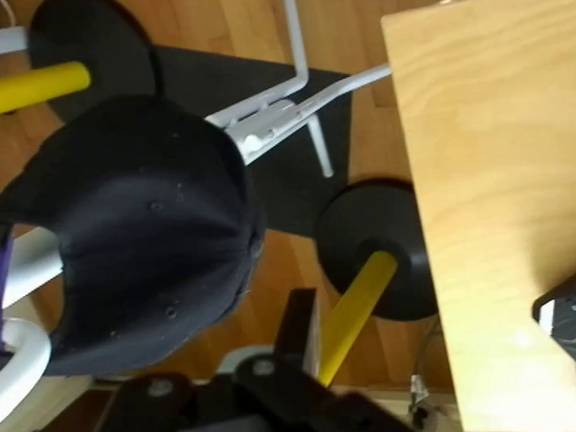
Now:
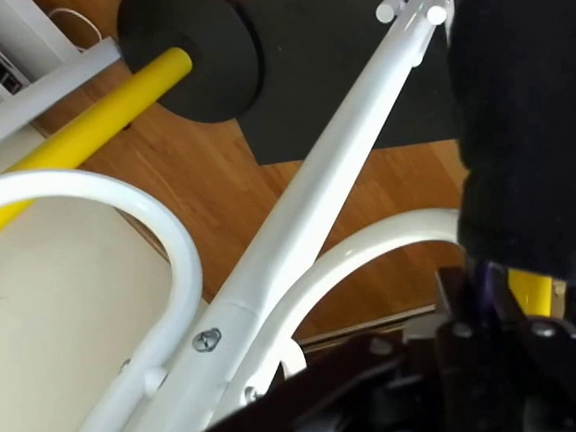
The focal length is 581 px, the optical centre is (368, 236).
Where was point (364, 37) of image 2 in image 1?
hidden
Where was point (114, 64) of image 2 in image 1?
[16, 53]
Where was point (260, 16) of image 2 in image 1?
[169, 66]
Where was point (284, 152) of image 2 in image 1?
hidden
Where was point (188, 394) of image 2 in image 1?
out of view
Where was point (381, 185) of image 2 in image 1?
hidden
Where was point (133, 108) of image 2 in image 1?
[8, 102]
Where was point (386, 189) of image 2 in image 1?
hidden
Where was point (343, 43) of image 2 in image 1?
hidden
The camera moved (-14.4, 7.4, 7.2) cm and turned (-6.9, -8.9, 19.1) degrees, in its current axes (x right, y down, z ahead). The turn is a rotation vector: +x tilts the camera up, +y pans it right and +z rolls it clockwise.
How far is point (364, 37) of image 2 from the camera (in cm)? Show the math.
Match in image 1: hidden, so can't triangulate
Depth by eye ≈ 126.9 cm
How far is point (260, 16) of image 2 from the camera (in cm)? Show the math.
Match in image 1: (169, 66)
Lens distortion: small
Corrected for the turn = (169, 66) rotated by (6.9, 8.9, -19.1) degrees = (204, 59)
Shift in x = 204 - 260 = -56 px
Pixels from centre = 204 - 368 = -164 px
Depth = (focal length * move right - pixels from centre * move ahead) / shift = (581 * (-14.4) - (-164) * 7.2) / (-56) = (-8366.4 - (-1180.8)) / (-56) = -7185.6 / (-56) = 128.3 cm
